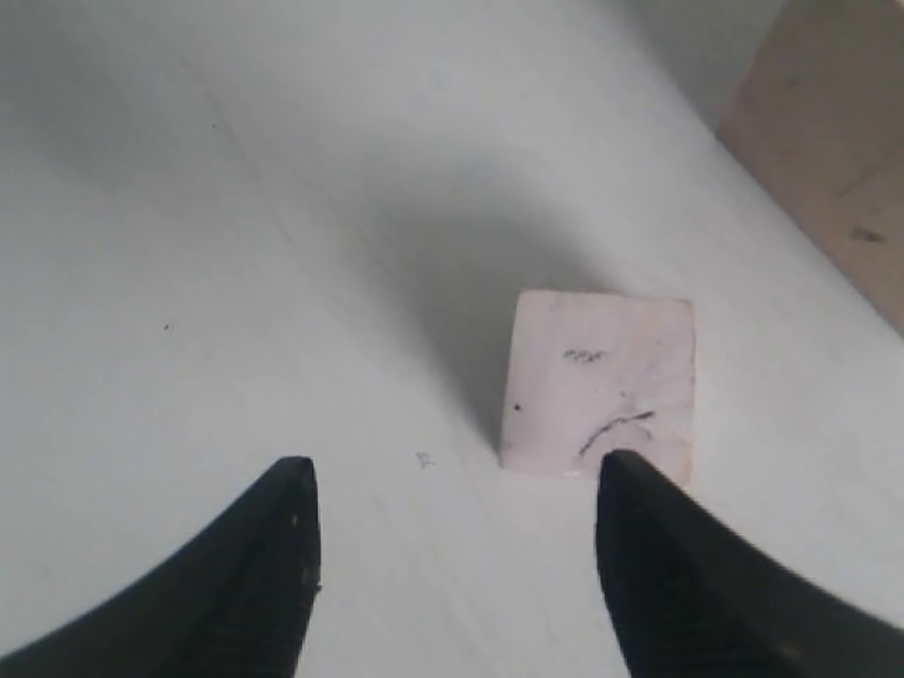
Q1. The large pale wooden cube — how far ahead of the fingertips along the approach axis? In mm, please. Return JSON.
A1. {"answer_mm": 39}

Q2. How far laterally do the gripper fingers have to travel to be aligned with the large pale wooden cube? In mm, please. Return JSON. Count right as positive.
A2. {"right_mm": 32}

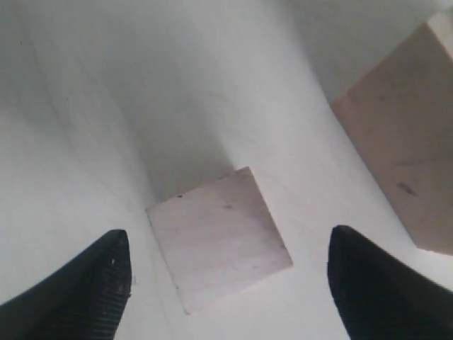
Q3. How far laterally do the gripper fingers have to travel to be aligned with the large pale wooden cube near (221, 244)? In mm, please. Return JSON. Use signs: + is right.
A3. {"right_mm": -3}

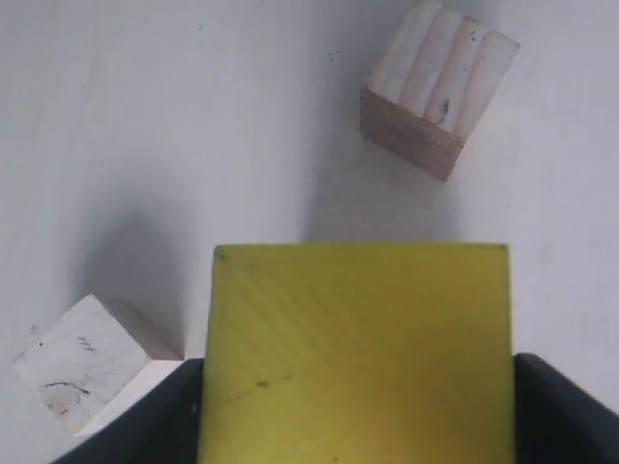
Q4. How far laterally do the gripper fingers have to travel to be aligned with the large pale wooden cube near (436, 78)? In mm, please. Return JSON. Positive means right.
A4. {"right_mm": 34}

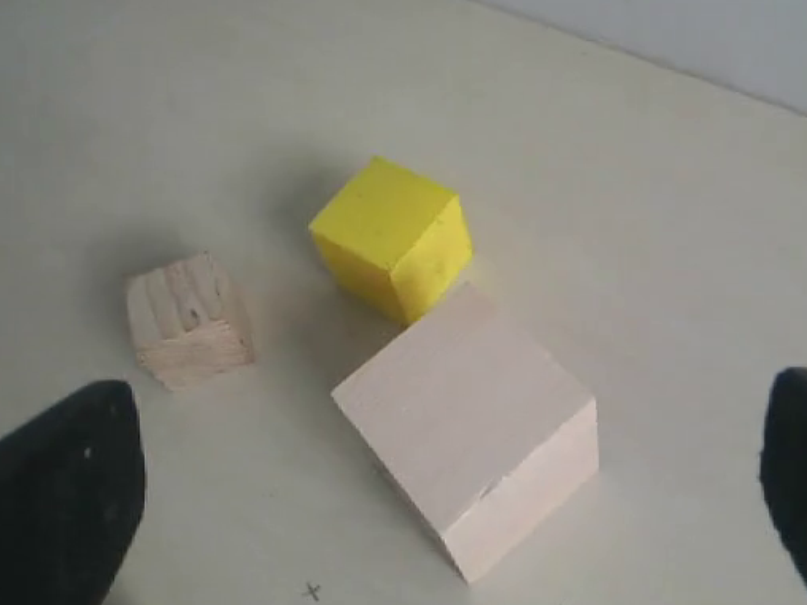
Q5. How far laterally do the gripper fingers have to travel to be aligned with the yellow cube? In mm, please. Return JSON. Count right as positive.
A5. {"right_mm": -26}

